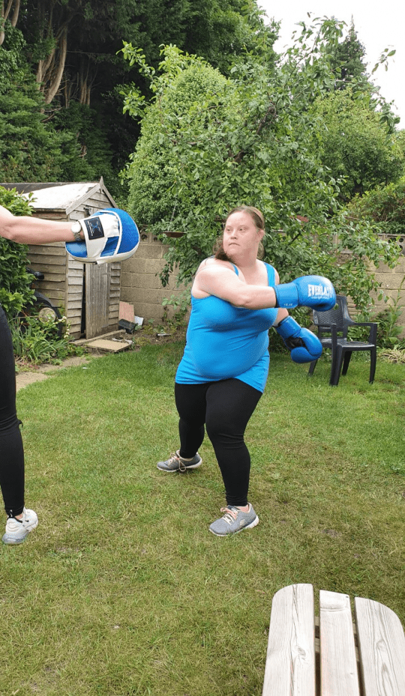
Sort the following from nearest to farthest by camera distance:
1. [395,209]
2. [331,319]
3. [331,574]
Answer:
[331,574], [331,319], [395,209]

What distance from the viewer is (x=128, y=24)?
47.3 ft

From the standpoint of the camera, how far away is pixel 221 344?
2508 millimetres

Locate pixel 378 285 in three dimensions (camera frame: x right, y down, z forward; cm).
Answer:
(252, -89, 710)

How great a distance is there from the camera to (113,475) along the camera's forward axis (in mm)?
3221

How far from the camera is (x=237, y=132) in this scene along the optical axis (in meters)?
5.56

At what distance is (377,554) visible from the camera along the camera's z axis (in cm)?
251

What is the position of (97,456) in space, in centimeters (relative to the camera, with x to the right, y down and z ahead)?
(-74, 76, 349)

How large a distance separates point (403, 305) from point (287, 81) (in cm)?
413

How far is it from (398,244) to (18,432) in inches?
295

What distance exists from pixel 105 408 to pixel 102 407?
48 millimetres

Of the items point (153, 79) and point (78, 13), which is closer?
point (153, 79)

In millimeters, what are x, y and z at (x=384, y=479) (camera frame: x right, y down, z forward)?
(1245, 897, 3385)

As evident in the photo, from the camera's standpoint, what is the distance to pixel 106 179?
1653 cm

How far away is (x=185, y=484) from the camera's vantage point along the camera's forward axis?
317cm

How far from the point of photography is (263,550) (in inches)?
98.0

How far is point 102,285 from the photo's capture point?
7934 mm

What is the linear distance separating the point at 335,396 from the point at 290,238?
2309mm

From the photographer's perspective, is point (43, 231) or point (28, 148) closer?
point (43, 231)

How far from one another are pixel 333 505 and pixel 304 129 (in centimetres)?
441

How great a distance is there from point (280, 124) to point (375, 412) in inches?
133

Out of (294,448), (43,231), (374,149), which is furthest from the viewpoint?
(374,149)

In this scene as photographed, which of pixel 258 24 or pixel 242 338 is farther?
pixel 258 24
